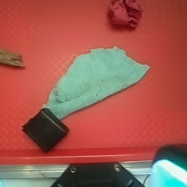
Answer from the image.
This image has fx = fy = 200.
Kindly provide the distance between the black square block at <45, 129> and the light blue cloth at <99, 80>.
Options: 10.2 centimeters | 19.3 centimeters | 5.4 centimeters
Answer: 10.2 centimeters
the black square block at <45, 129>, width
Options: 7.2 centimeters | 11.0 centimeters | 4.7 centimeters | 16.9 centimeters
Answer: 4.7 centimeters
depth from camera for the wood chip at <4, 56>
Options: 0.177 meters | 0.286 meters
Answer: 0.286 meters
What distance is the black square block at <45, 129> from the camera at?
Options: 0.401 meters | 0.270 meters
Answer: 0.270 meters
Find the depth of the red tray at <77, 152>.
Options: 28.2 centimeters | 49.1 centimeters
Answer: 28.2 centimeters
